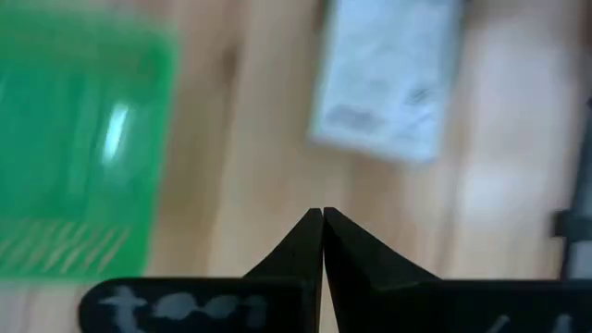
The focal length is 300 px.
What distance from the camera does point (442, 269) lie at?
248mm

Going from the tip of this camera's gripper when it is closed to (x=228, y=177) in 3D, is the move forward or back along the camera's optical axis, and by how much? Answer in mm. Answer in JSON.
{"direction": "forward", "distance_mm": 87}

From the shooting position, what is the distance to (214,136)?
19.4 centimetres

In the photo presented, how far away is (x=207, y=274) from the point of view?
0.20 m

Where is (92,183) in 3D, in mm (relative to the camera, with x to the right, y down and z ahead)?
(-120, 8, 172)

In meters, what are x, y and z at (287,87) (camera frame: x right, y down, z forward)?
(-0.008, -0.057, 0.207)

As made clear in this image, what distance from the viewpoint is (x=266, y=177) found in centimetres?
20.4

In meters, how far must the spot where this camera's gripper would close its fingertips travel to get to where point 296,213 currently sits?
0.10

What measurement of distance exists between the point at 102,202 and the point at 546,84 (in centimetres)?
37.7

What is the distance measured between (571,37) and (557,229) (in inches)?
7.35

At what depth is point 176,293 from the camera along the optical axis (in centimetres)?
3.4

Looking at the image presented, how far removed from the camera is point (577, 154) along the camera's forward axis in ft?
0.96

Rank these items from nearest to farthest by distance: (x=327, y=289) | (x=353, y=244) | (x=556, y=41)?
1. (x=353, y=244)
2. (x=327, y=289)
3. (x=556, y=41)

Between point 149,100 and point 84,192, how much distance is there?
0.214ft

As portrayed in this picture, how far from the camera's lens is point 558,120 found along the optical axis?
284mm

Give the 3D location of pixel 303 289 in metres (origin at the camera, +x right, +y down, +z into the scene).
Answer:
(0.001, 0.014, 0.035)

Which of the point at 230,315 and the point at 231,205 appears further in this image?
the point at 231,205

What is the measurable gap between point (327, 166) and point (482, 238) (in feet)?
0.52

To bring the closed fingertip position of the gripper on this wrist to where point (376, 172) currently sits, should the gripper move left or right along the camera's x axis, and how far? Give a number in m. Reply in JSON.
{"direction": "right", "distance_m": 0.050}

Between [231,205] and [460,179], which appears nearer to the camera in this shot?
[231,205]

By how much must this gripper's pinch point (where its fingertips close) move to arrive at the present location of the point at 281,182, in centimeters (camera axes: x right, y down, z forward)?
(-2.2, -1.0, 9.8)

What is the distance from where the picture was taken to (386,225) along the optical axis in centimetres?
23.2

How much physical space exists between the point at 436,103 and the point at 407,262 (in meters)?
0.16

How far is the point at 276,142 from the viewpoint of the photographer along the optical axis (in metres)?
0.21

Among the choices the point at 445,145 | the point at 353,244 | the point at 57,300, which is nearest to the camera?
the point at 353,244

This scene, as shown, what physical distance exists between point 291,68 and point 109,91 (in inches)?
4.49

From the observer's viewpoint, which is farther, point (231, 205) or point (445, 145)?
point (445, 145)
